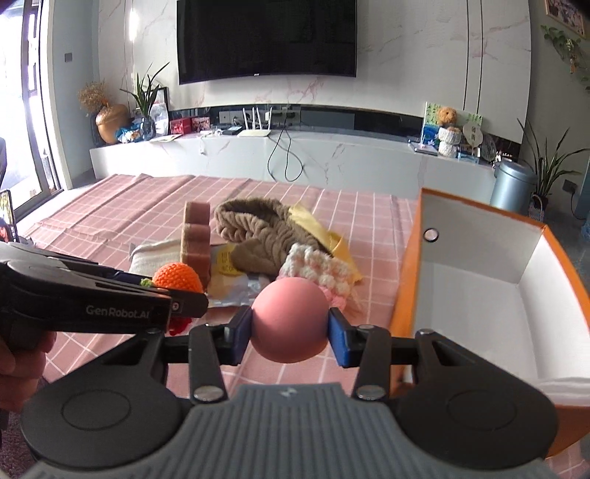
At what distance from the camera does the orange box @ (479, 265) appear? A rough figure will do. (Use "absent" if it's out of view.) 35cm
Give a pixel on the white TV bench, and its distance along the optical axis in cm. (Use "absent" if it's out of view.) (332, 162), 153cm
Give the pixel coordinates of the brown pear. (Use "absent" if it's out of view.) absent
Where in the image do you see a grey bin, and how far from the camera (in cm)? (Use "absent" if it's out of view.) (511, 186), 108cm
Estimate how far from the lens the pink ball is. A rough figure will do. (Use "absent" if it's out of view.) 12cm
